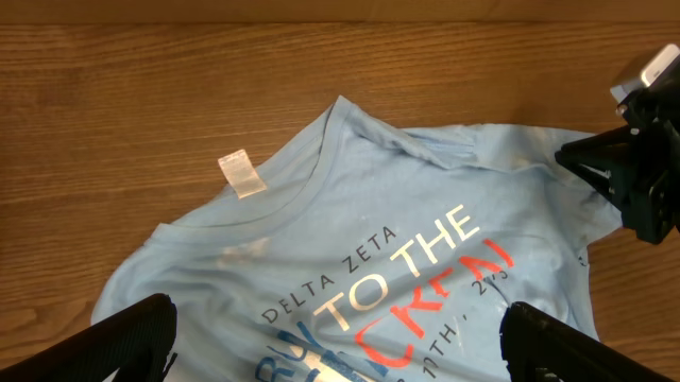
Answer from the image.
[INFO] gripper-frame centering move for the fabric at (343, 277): right by 0.3cm and down by 13.9cm
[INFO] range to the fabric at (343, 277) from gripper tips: 22.8cm
